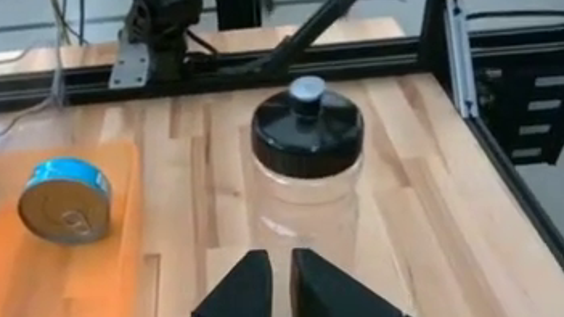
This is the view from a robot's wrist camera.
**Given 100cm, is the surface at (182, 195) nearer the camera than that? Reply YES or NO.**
YES

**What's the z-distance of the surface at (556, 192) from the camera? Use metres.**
1.800m

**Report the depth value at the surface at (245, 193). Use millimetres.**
561mm

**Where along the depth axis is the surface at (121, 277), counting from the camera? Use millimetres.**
431mm

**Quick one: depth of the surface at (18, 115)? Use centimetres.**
67.7cm

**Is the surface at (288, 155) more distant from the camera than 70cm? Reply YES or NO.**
NO

